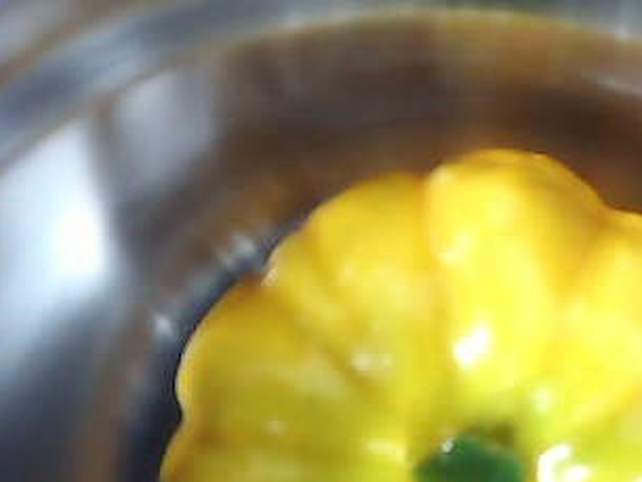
For this image, determine the depth of the spot at pixel (x=171, y=85). Answer in metres.

0.139

How far is the spot at pixel (x=638, y=116) beyond the spot at pixel (x=308, y=466) as seen from the camera? Answer in metres.

0.039

What is the Euclidean distance between the spot at pixel (x=327, y=409) and the spot at pixel (x=308, y=466)? Answer in metres.

0.006

From the camera's viewpoint, is the spot at pixel (x=196, y=114) closer in than the spot at pixel (x=327, y=409)?

Nope.

